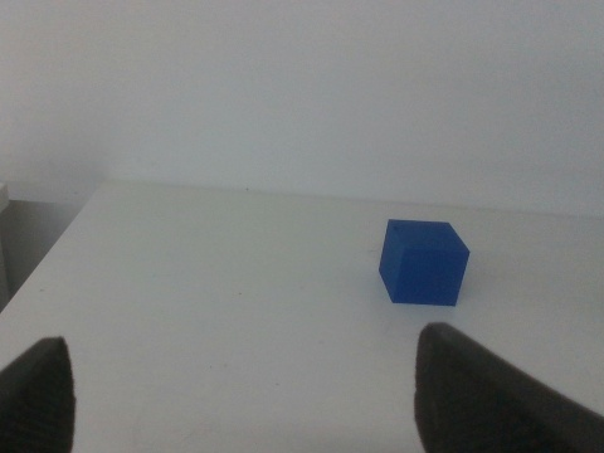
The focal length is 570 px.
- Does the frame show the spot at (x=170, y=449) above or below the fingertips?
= below
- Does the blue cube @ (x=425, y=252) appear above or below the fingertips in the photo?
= above
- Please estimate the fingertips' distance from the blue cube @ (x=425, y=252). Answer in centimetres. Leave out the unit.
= 35.1
